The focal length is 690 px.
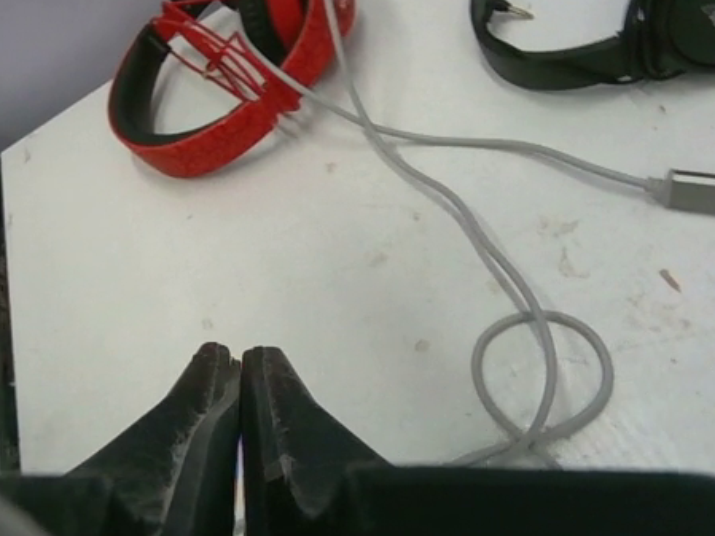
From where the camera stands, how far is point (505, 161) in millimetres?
384

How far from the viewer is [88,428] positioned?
1.251 feet

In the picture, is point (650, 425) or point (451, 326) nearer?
point (650, 425)

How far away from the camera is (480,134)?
0.399 m

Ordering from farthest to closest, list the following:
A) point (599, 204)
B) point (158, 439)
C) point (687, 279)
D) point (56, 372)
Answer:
point (56, 372)
point (599, 204)
point (687, 279)
point (158, 439)

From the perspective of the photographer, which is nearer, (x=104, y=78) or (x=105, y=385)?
(x=105, y=385)

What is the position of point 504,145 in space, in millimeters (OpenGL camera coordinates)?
(77, 65, -386)

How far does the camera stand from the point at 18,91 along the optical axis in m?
0.582

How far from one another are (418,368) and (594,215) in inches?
4.39

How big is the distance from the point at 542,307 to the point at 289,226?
0.502 ft

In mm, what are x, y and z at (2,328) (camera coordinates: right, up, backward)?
(-250, -43, -456)

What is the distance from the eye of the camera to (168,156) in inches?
17.13

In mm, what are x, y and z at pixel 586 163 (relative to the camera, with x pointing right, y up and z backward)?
(111, 52, -360)

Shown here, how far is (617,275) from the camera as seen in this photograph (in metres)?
0.329

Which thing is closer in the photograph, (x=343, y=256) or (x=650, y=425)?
(x=650, y=425)

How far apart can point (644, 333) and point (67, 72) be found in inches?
20.01

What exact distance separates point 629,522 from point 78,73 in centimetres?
64.3

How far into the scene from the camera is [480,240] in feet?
1.186

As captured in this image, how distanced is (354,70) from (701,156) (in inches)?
8.39

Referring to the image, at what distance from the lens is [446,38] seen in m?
0.448

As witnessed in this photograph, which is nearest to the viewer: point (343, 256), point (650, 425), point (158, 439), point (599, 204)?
point (158, 439)

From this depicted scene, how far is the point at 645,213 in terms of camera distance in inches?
13.41

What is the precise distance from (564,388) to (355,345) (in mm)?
100
